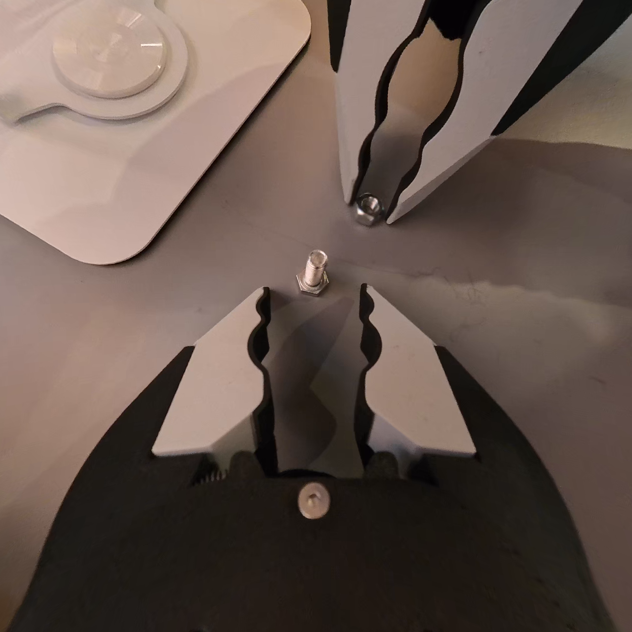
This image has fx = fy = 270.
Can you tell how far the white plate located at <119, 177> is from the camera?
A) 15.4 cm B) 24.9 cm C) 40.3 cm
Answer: A
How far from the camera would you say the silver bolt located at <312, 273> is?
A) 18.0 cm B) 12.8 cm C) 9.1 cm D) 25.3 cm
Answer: B
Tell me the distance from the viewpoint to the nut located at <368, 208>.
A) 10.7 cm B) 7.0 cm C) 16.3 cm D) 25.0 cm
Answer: C
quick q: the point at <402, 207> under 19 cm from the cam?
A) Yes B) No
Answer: A
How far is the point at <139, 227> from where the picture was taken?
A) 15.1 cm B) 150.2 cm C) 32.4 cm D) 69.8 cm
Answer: A
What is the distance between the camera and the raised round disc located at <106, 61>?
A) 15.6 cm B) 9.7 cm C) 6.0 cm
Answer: A
